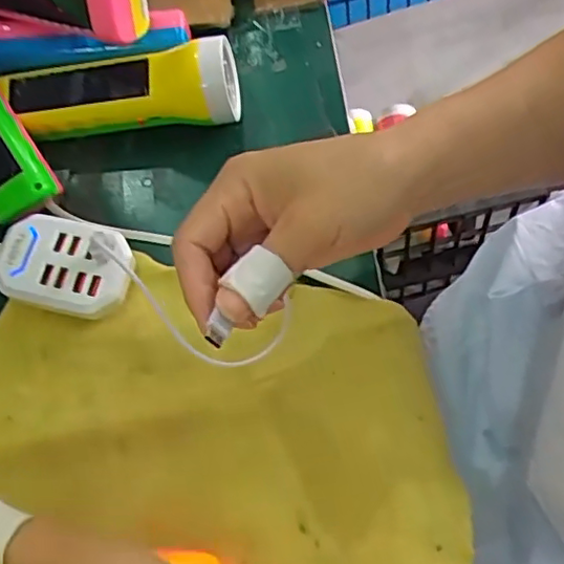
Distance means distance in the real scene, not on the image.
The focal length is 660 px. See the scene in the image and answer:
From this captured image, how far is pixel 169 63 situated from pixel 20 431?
237 mm

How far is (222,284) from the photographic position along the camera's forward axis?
0.886ft

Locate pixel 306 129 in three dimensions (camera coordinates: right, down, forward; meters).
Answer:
(0.017, -0.105, 0.451)

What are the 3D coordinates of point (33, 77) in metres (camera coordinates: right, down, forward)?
(-0.162, -0.134, 0.427)

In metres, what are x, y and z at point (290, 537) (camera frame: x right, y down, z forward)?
(0.004, 0.125, 0.324)

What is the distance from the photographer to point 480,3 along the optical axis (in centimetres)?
92.2

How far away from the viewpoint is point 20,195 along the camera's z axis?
391 mm

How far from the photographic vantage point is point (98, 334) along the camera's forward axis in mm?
377

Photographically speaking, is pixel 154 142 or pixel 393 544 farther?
pixel 154 142

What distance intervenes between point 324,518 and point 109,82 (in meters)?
0.298

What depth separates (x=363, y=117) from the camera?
804 mm

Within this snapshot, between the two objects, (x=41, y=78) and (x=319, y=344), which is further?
(x=41, y=78)

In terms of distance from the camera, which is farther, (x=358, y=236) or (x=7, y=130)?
(x=7, y=130)

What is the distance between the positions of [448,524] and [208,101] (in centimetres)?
28.0

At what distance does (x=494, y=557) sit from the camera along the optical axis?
1.294 feet

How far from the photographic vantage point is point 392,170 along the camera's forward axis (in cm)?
27.7

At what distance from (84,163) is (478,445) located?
326 millimetres

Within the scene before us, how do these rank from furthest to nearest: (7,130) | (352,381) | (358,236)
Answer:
1. (7,130)
2. (352,381)
3. (358,236)

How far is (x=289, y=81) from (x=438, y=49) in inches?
21.51

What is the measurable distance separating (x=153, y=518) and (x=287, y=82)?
29.5 centimetres

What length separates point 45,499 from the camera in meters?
0.338

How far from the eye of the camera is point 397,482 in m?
0.332

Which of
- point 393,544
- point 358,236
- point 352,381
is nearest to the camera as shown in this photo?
point 358,236
